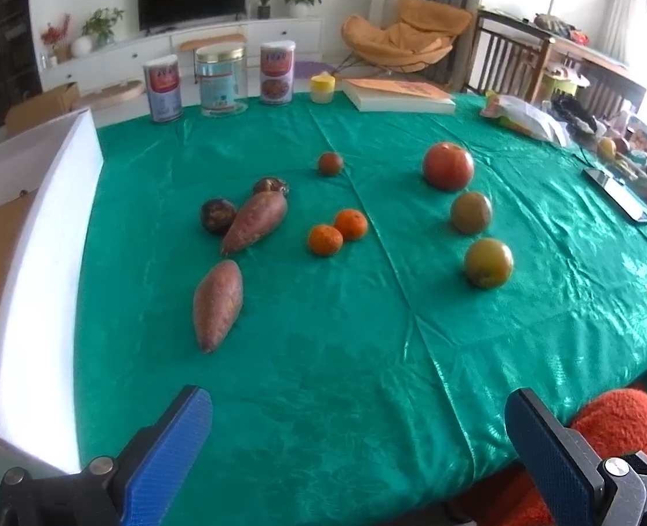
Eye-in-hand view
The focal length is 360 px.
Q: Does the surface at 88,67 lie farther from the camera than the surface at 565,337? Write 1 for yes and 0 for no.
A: 1
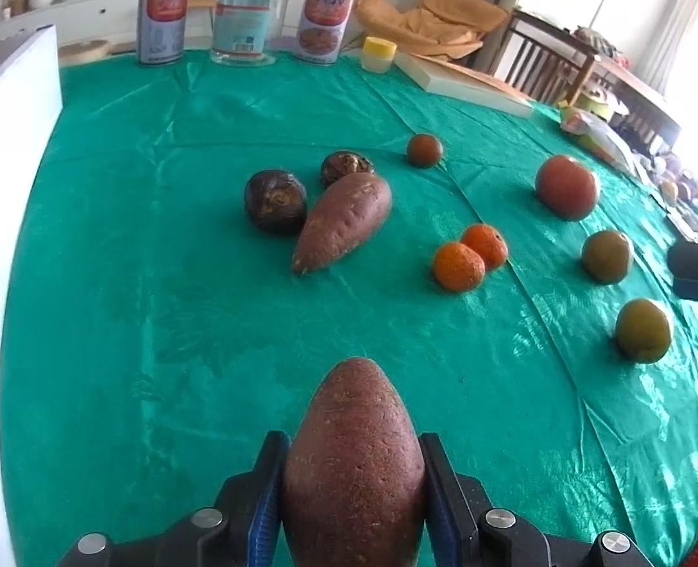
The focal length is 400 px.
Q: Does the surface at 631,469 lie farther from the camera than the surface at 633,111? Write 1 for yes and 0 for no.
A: 0
